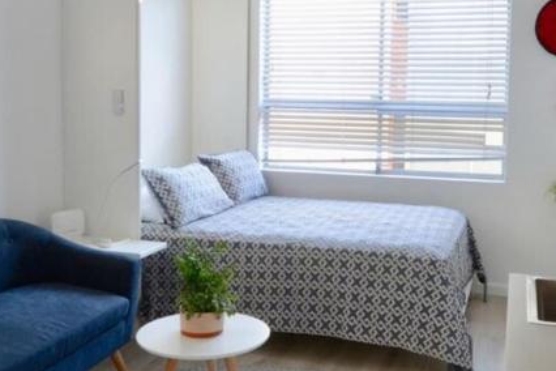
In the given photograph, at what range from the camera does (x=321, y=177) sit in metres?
5.12

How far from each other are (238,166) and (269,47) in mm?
1011

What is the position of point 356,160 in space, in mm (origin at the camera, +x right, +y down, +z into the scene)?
(595, -197, 5114)

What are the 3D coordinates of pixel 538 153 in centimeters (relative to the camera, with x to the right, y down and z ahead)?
(178, -22, 462)

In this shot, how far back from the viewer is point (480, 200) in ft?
15.7

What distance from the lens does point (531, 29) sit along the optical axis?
453 cm

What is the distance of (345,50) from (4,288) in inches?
113

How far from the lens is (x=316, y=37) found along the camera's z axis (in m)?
5.09

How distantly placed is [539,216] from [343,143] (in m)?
1.47

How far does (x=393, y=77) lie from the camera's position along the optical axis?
16.2 feet

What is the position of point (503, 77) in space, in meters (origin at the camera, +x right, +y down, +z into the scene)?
(1.57, -0.75, 4.69)

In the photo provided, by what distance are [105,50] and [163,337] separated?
1.85 meters

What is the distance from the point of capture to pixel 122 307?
3.18 meters

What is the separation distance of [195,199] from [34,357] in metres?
1.71

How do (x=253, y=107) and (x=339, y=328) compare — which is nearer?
(x=339, y=328)

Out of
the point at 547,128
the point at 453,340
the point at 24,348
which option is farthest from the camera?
the point at 547,128

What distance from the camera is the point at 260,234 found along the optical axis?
384 cm

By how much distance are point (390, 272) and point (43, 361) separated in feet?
5.55

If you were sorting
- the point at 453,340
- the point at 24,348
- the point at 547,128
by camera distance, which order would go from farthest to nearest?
the point at 547,128 > the point at 453,340 > the point at 24,348

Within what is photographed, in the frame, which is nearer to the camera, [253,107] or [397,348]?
[397,348]

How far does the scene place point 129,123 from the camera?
379cm

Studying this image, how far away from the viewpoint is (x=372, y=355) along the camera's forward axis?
12.3ft

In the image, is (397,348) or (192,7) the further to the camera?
(192,7)
